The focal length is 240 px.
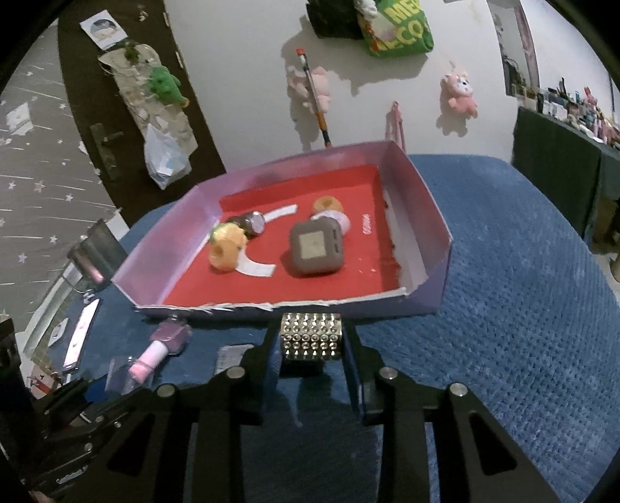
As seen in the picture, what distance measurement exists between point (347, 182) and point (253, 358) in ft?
0.93

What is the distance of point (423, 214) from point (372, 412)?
160mm

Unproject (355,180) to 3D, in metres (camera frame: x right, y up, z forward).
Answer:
(0.062, 0.122, 0.309)

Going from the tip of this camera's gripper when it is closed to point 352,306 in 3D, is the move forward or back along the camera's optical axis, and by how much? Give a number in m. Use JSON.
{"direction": "forward", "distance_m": 0.019}

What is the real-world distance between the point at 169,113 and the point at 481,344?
4.360 ft

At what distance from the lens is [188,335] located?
19.8cm

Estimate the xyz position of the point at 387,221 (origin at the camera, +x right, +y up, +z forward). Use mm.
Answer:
(84, 51, 246)

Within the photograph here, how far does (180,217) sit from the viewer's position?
31.4 cm

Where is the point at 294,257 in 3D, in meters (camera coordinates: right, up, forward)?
(-0.014, 0.010, 0.215)

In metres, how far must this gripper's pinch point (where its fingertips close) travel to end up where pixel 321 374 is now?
0.04

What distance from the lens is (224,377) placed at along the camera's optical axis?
0.241 feet

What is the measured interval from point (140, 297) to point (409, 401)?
0.959 feet

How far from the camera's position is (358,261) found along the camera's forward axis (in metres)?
0.22

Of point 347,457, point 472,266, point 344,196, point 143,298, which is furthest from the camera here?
point 344,196

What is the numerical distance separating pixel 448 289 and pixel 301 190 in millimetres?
244

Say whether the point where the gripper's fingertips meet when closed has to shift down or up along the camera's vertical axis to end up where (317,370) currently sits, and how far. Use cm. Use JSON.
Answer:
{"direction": "down", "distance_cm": 3.4}

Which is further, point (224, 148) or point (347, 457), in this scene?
point (224, 148)

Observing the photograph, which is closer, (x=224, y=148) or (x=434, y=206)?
(x=434, y=206)

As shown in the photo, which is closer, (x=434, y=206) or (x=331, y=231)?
(x=434, y=206)

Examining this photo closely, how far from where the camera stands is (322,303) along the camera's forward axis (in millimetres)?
147

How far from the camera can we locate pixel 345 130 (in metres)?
1.11

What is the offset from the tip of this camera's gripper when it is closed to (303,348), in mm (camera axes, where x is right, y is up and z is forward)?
(-5, -3, -16)

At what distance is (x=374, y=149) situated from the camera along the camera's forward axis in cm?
27.8

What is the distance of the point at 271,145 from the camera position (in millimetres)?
1237

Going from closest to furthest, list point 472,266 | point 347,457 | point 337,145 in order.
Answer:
point 347,457 → point 472,266 → point 337,145

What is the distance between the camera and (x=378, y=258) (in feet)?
0.69

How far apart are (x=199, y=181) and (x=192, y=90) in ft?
1.97
